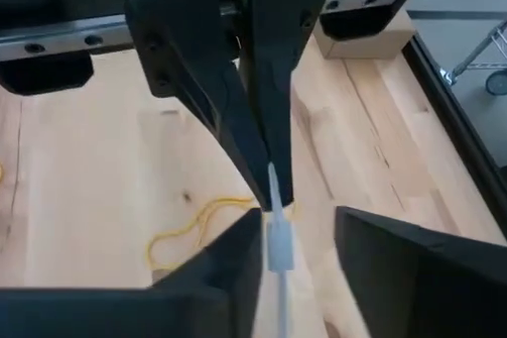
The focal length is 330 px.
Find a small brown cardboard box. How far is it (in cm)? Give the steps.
Location: (379, 46)
Endpoints: (318, 46), (414, 31)
Size in the image = sqrt((414 - 318)^2 + (46 - 31)^2) = 97 px
Real size ≈ 12.0 cm
Depth = focal length * real size / size in the image = 330 * 12.0 / 97 = 40.8 cm
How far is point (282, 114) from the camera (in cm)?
11.8
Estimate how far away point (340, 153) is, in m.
0.357
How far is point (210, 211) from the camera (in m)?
0.298
